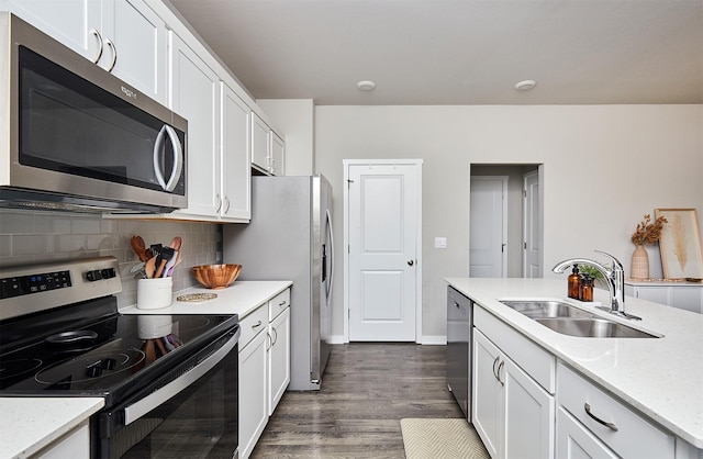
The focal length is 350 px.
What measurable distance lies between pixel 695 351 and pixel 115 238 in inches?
93.5

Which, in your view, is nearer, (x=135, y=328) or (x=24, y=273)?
(x=24, y=273)

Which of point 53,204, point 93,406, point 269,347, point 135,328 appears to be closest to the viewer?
point 93,406

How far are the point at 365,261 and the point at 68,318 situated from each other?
289 centimetres

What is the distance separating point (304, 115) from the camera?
378 cm

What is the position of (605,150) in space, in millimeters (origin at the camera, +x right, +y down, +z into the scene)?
(2872, -887, 3994)

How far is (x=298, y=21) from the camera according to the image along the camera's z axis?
2.34 meters

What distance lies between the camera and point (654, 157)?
13.1 feet

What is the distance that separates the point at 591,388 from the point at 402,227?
298 cm

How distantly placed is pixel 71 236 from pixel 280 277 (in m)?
1.50

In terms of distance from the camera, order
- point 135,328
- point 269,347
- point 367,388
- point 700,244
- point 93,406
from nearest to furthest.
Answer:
point 93,406
point 135,328
point 269,347
point 367,388
point 700,244

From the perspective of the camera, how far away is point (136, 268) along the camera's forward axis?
1760 millimetres

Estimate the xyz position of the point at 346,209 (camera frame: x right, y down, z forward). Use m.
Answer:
(-0.06, -0.23, 3.95)

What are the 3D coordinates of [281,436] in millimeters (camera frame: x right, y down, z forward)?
(-428, 1269, 2168)

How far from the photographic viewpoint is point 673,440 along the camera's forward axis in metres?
0.75

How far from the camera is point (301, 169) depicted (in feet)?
12.4

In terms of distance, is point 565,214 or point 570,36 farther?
point 565,214

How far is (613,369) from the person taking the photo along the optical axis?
38.9 inches

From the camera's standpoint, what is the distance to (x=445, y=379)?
2.98 meters

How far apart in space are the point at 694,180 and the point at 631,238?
972mm

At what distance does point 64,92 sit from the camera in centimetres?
96

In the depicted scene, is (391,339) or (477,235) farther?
(477,235)

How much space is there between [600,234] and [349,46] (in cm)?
344
